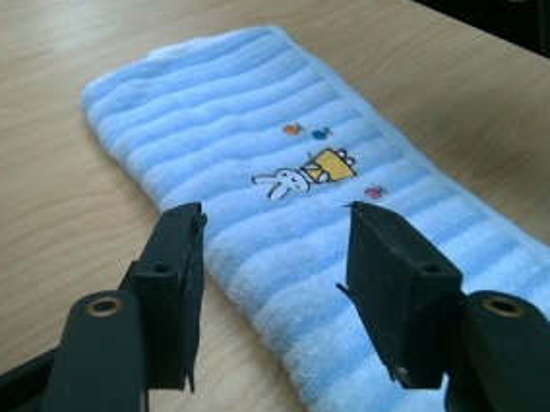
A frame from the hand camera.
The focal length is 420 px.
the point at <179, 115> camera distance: 0.24 meters
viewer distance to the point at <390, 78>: 0.32 meters
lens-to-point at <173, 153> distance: 0.21 meters
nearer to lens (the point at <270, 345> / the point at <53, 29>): the point at <270, 345>
